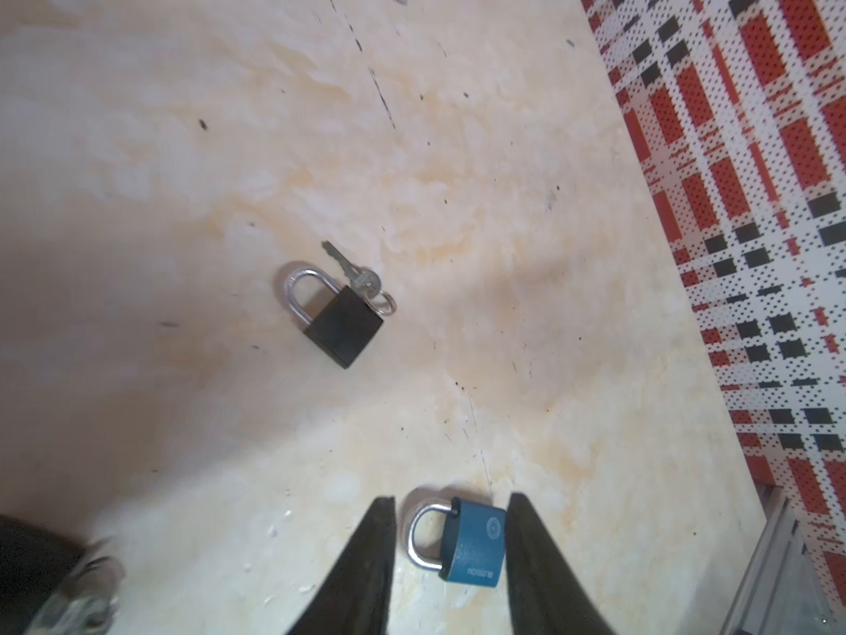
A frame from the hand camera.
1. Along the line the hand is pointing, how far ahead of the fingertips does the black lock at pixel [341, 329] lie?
about 10.0 centimetres
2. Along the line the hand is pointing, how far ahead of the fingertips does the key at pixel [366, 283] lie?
about 13.0 centimetres
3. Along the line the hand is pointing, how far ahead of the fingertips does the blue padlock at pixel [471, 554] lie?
about 5.6 centimetres
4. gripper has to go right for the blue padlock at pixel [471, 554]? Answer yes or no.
yes
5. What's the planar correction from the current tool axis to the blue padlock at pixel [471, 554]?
right 1.3 centimetres, down 10.6 centimetres
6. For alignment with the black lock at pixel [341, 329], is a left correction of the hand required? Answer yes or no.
yes
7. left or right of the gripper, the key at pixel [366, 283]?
left
